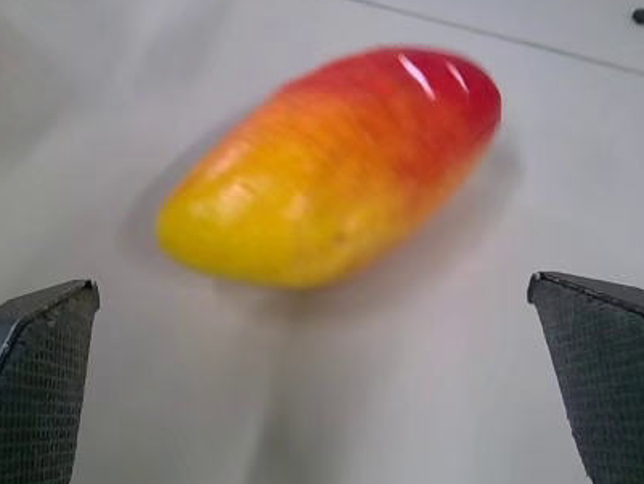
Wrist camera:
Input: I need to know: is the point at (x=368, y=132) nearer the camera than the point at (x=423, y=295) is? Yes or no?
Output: yes
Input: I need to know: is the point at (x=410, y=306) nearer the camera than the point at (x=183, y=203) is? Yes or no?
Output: no
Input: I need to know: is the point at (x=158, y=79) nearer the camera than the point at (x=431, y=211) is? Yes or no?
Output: no
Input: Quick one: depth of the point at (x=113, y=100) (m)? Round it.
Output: By my estimate, the point at (x=113, y=100) is 0.24 meters from the camera.
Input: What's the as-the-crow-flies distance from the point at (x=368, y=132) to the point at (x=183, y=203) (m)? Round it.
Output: distance from the point at (x=368, y=132) to the point at (x=183, y=203) is roughly 0.05 meters
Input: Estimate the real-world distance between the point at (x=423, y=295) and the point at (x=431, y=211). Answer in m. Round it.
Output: The point at (x=423, y=295) and the point at (x=431, y=211) sit about 0.03 meters from each other.
